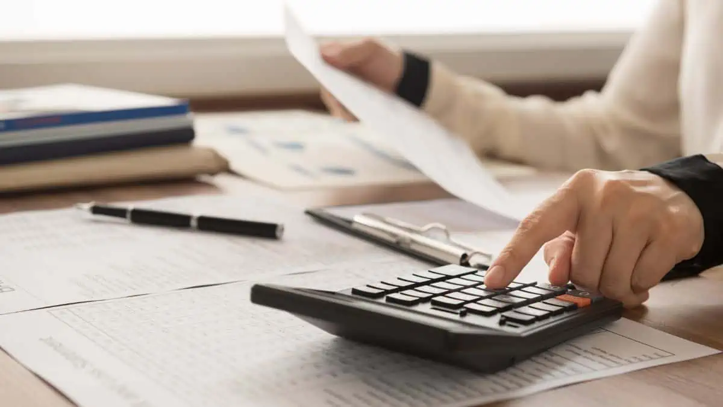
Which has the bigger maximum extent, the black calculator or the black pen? The black calculator.
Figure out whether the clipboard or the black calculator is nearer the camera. The black calculator.
